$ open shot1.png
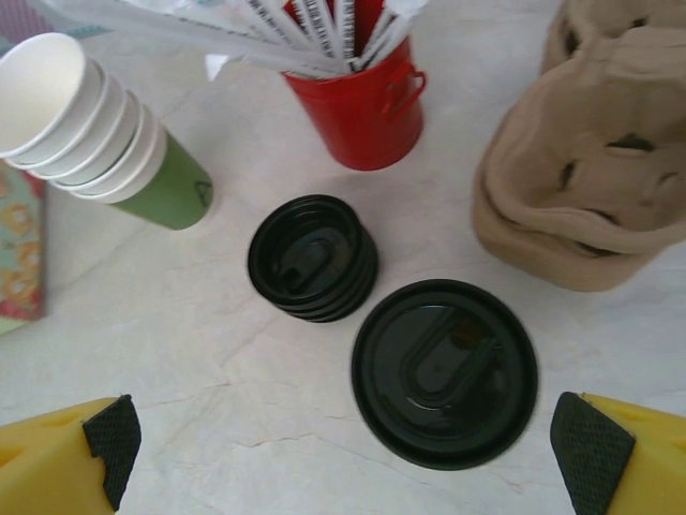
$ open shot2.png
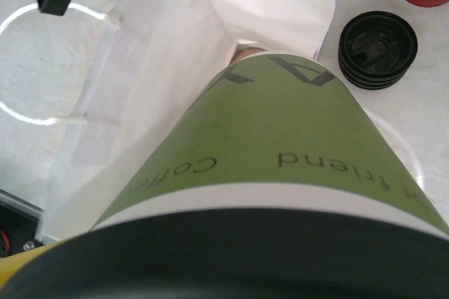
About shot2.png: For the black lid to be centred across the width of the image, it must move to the left.
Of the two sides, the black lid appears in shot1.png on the right.
